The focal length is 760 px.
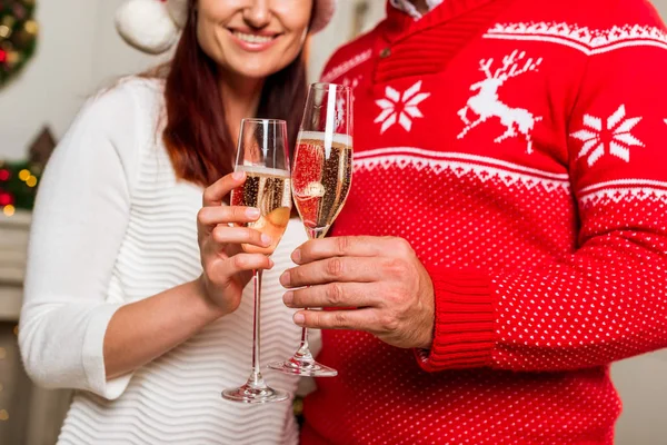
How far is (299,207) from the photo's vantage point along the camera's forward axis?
1159mm

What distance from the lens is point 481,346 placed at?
1.19 metres

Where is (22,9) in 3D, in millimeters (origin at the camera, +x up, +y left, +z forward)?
(924, 1349, 3291)

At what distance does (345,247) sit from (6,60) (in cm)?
283

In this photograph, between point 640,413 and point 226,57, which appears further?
point 640,413

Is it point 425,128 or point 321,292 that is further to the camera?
point 425,128

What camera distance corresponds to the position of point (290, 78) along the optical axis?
1874mm

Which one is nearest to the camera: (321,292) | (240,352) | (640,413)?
(321,292)

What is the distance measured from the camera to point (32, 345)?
1.49 metres

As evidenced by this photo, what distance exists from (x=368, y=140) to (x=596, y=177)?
19.3 inches

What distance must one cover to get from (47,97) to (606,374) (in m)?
2.93

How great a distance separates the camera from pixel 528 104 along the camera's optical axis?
1.41 metres

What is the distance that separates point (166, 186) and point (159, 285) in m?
0.20

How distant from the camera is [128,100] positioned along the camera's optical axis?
1.61m

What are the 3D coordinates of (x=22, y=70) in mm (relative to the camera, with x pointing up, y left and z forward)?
(699, 1431, 3490)

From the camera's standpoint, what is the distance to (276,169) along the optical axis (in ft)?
3.81

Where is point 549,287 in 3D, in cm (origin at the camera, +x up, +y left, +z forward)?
(-10, -35, 122)

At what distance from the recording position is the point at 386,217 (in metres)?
1.50

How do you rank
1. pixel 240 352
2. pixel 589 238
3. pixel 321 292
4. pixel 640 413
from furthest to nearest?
pixel 640 413
pixel 240 352
pixel 589 238
pixel 321 292

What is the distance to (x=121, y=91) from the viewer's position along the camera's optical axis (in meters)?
1.62

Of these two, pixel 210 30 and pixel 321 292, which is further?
pixel 210 30

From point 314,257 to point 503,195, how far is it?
0.48 metres

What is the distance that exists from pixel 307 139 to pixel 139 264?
0.59 meters
